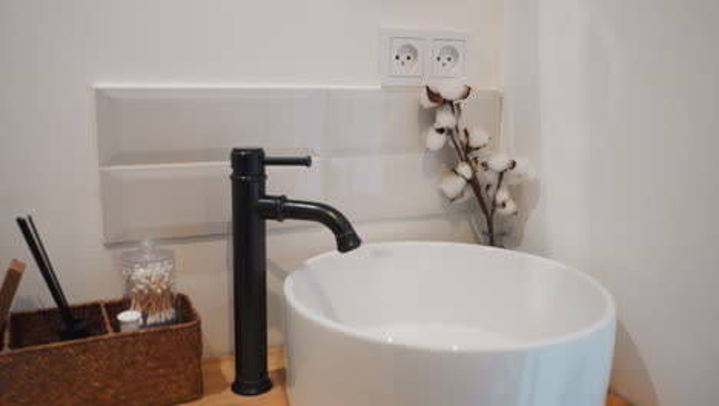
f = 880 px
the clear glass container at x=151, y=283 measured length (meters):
0.107
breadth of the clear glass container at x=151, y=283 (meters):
0.062
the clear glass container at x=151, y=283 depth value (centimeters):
110.7
